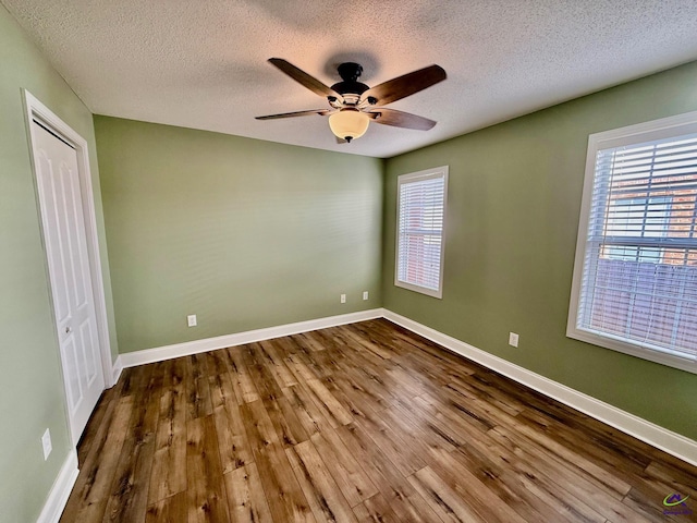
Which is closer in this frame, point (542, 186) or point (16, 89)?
point (16, 89)

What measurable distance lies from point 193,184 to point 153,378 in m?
1.96

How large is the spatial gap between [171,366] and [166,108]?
2.45 meters

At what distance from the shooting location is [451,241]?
10.5ft

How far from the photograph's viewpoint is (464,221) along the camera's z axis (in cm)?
306

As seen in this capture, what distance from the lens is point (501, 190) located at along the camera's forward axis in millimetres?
2705

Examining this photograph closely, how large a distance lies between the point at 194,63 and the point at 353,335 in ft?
10.3

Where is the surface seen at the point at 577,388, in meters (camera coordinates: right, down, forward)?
(1.84, 1.02, 2.22)

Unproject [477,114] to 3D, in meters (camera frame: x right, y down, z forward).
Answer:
(1.16, -1.31, 2.47)

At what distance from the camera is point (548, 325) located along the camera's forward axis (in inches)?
94.0

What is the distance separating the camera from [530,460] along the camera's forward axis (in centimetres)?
172

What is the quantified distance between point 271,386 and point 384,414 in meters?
1.04

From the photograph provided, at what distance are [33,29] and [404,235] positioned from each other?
3574mm

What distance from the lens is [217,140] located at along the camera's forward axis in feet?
9.89

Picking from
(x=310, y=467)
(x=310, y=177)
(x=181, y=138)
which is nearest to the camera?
(x=310, y=467)

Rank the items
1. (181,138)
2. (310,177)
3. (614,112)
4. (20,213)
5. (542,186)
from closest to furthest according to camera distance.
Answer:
(20,213)
(614,112)
(542,186)
(181,138)
(310,177)

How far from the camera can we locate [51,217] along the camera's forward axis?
5.53ft

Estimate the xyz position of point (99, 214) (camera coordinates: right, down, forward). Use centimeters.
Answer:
(-227, -43, 253)

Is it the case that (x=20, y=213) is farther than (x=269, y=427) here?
No

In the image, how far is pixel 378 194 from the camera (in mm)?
4188

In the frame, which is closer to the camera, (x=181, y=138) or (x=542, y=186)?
(x=542, y=186)

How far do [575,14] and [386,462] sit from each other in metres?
2.57

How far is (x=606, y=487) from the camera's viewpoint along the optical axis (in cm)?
155
